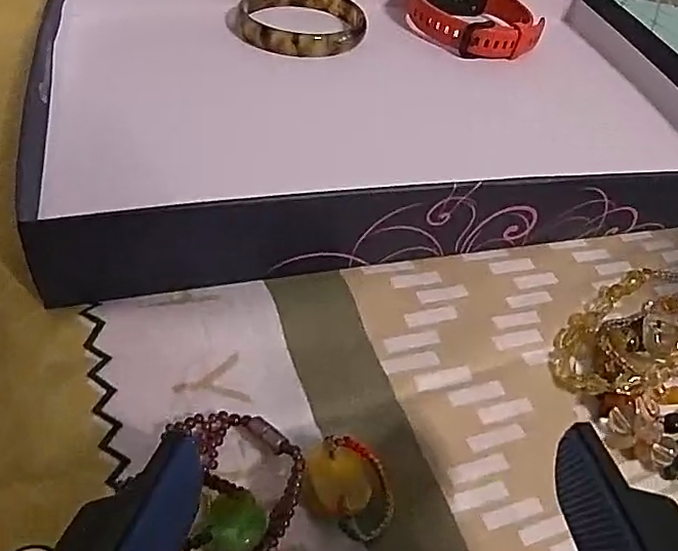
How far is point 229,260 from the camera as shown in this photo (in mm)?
167

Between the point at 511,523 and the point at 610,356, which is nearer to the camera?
the point at 511,523

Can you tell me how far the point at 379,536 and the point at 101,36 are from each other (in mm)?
236

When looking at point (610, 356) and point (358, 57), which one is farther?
point (358, 57)

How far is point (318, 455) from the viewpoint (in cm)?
13.8

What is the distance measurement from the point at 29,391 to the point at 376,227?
0.103 metres

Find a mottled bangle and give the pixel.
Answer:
[303,25]

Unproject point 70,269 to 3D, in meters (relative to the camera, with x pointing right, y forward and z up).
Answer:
(-0.069, 0.151, 0.002)

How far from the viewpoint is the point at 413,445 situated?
15.0 cm

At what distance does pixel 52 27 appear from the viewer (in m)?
0.218

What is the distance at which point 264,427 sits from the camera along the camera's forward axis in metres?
0.147

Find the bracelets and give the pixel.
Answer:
(261, 495)

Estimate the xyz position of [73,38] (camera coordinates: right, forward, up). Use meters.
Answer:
(-0.120, 0.250, 0.105)

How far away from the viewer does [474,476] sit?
5.76 inches

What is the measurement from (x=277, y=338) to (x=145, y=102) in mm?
116

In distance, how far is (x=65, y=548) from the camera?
0.264 feet

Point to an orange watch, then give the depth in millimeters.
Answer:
[472, 28], 276 millimeters

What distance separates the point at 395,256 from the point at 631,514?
0.382ft

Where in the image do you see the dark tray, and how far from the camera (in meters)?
[402, 239], 0.181 meters

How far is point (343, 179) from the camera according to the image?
211 millimetres

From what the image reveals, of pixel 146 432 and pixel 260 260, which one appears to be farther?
pixel 260 260
